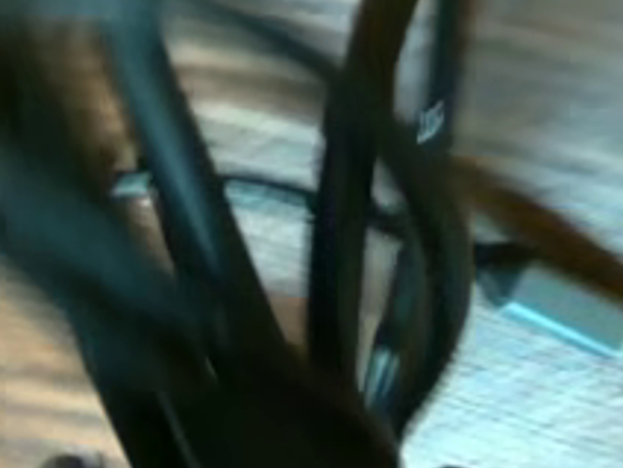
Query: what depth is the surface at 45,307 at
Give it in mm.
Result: 198mm
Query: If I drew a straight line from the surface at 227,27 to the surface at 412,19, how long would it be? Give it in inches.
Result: 1.2in
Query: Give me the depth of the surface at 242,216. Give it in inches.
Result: 6.6in
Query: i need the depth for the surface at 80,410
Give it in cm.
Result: 21.5cm
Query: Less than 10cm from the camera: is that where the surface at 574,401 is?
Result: no
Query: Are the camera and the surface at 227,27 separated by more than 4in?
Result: yes
